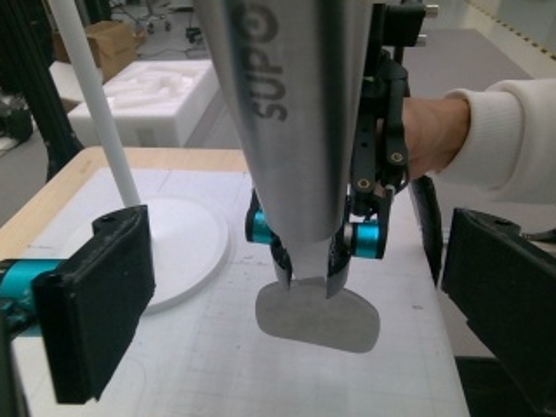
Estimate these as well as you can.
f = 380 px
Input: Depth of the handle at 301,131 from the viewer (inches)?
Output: 2.6 inches
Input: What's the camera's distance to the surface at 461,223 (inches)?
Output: 3.8 inches
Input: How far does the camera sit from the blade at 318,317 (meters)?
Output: 0.248 meters
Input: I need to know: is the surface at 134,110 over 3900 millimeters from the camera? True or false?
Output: false
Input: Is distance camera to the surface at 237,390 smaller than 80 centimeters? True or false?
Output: true
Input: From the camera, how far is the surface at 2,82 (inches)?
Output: 105.9 inches
